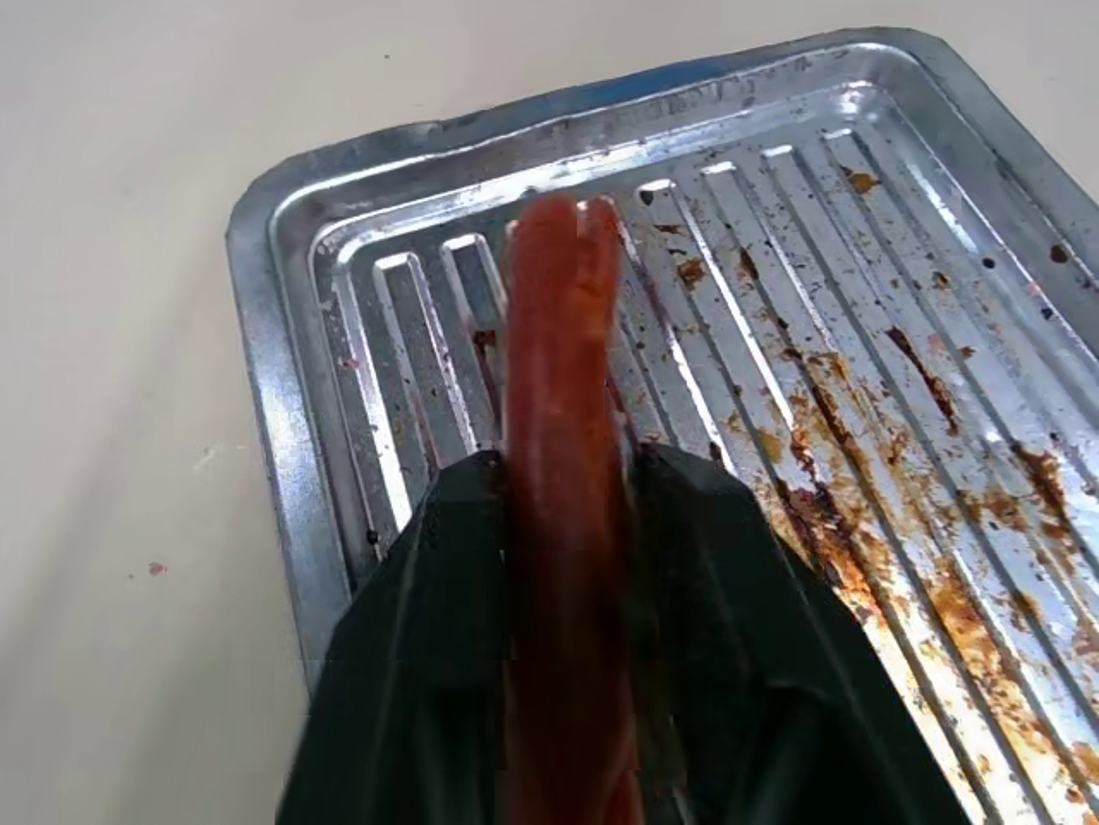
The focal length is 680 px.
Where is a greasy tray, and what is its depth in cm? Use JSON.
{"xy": [273, 432], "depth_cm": 10.1}
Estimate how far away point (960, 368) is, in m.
0.11
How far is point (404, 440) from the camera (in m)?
0.10
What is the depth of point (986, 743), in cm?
8.9
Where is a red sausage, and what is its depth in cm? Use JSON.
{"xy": [560, 516], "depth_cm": 8.6}
